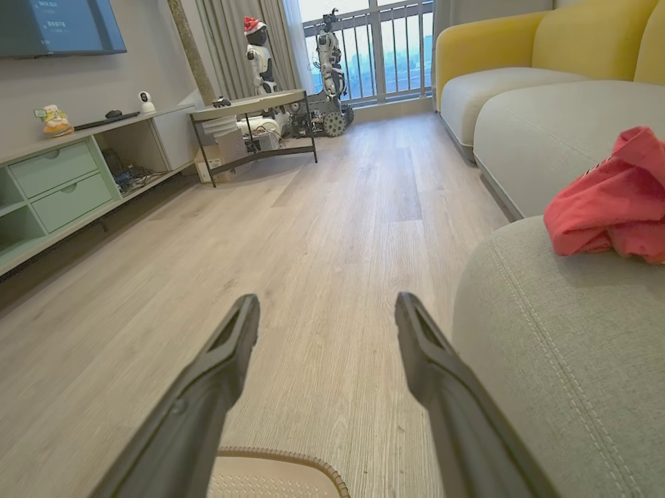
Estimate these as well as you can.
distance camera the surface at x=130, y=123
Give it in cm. 203.8cm
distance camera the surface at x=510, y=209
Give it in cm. 116.4cm
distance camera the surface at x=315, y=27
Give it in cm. 341.8cm
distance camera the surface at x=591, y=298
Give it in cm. 32.1cm
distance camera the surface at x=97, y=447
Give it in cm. 68.2cm
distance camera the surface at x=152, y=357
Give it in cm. 89.9cm
